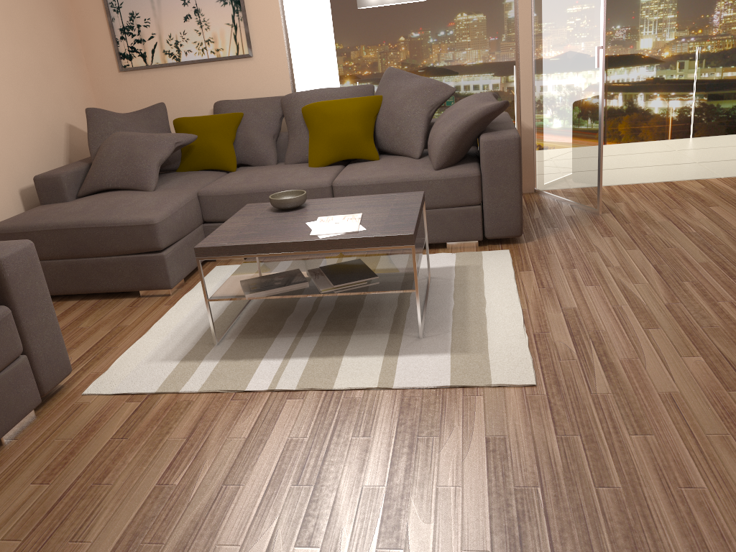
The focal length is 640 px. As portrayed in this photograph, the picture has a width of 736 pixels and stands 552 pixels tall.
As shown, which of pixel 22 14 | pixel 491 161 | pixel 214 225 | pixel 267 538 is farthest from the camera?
pixel 22 14

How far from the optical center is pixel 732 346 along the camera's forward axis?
2.83m

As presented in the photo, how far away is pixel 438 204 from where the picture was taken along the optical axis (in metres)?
4.36

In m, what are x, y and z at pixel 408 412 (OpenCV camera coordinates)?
(0.17, 0.56, 2.61)

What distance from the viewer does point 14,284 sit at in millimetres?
2780

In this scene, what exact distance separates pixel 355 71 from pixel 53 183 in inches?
103

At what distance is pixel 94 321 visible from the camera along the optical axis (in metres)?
3.93

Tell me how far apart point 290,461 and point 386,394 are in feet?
1.83

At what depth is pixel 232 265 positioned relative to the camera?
15.3 feet

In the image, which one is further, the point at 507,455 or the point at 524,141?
the point at 524,141

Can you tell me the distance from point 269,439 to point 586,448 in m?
1.20

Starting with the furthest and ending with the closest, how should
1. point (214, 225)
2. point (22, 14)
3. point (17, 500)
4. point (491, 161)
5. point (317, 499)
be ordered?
point (22, 14) → point (214, 225) → point (491, 161) → point (17, 500) → point (317, 499)

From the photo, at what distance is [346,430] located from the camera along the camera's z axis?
2540 mm

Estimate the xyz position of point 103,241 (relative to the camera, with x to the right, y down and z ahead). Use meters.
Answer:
(-1.71, -0.22, 4.11)

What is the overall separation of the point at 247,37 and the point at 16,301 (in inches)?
139

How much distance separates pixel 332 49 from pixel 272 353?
3304 mm

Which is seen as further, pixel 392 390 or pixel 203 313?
pixel 203 313

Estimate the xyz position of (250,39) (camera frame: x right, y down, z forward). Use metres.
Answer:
(-1.02, -2.06, 5.56)

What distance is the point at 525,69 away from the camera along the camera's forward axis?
17.5ft

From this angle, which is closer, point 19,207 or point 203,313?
point 203,313

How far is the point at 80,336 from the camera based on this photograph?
12.2ft

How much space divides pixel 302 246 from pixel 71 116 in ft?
11.8

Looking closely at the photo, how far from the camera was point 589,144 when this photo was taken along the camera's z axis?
4.81 m
